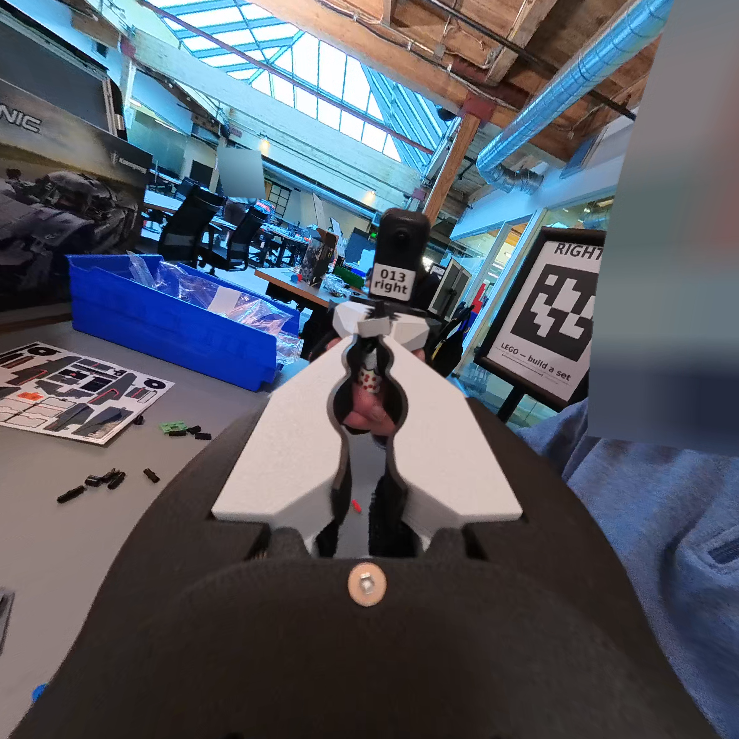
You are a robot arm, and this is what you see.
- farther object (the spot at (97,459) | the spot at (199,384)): spot at (199,384)
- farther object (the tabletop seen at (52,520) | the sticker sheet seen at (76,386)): sticker sheet
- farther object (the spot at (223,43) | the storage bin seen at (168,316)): spot at (223,43)
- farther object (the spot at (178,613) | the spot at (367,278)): spot at (367,278)
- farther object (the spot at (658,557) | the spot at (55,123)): spot at (55,123)
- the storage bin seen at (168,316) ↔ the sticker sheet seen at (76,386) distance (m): 0.13
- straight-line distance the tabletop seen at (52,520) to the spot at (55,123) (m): 0.47
